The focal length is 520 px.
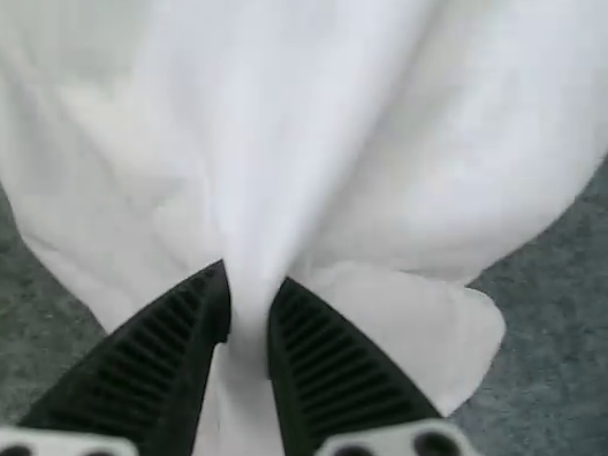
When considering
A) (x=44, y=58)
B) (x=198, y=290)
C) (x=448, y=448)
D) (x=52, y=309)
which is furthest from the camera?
(x=52, y=309)

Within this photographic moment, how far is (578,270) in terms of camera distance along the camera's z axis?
199 millimetres

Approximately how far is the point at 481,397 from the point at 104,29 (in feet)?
0.646

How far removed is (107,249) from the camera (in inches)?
7.24

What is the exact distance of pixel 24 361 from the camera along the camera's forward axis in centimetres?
20.2

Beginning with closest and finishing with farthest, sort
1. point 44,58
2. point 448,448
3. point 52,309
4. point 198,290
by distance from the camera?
point 448,448 → point 198,290 → point 44,58 → point 52,309

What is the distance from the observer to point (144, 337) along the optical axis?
3.92 inches

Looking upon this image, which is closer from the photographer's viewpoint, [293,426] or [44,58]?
[293,426]

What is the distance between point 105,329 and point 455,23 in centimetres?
16.7

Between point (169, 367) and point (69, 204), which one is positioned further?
point (69, 204)

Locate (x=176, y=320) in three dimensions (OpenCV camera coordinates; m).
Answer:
(-0.026, 0.019, 0.105)

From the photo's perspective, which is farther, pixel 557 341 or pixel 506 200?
pixel 557 341

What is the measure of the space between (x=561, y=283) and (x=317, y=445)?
0.494ft

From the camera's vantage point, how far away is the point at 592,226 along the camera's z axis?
0.193m

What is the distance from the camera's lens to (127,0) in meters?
0.164

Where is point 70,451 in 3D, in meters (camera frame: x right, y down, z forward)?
(-0.032, 0.031, 0.072)

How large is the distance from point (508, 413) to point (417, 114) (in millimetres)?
128

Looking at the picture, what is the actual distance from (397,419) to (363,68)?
10.3cm

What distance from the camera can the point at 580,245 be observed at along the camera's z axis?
196 millimetres

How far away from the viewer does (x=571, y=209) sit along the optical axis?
0.623ft

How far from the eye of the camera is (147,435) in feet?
0.261

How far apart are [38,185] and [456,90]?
0.147 meters

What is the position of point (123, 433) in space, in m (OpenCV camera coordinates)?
(-0.027, 0.031, 0.079)
